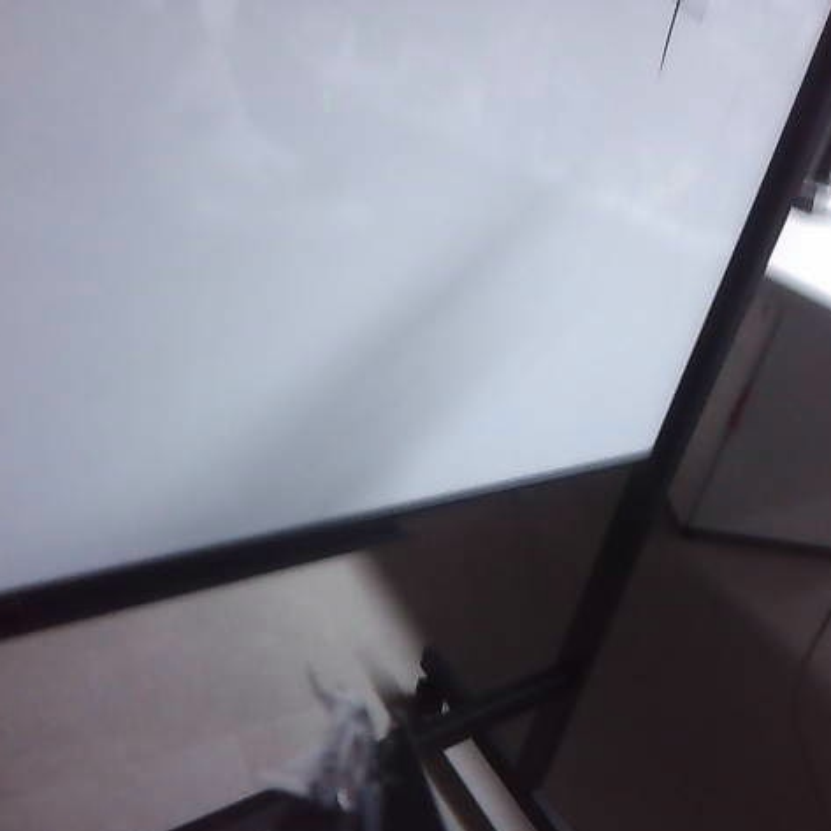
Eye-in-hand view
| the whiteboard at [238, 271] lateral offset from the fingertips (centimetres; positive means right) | -12 |
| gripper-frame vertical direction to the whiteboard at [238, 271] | down |
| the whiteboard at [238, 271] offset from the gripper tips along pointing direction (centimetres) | 39 |
